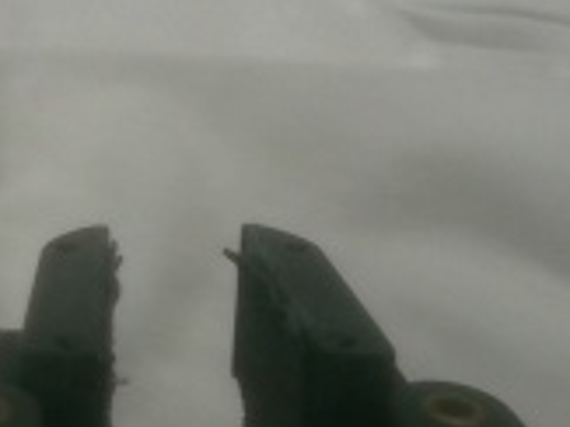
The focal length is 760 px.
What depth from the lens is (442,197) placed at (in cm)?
16.8

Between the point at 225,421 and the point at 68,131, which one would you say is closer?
the point at 225,421

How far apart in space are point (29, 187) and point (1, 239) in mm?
14

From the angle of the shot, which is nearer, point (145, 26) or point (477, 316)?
point (477, 316)

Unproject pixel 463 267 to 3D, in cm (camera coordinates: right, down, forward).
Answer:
(3.5, 1.1, 16.5)

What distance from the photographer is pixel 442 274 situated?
0.540ft

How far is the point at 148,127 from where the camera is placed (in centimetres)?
17.1

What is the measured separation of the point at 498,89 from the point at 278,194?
5.1 centimetres

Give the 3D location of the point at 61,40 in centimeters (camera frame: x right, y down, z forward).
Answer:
(-5.8, -4.6, 19.4)

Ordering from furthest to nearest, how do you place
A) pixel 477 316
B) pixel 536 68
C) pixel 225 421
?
1. pixel 536 68
2. pixel 477 316
3. pixel 225 421

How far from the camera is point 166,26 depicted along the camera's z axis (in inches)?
7.87

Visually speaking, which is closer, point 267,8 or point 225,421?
point 225,421

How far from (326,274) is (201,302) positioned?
2.29 inches

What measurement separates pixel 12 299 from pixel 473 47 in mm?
124

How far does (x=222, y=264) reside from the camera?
0.152 metres

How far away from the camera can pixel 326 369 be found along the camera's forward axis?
2.94 inches

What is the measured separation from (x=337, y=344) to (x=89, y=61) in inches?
5.12

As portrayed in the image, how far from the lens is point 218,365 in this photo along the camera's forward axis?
137 millimetres

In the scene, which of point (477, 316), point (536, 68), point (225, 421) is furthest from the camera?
point (536, 68)

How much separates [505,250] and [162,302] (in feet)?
0.228

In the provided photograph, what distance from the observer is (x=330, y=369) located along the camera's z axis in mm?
75

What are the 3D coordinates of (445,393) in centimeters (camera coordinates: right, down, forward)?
(1.5, 1.7, 7.7)

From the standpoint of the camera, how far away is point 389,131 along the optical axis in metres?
0.173
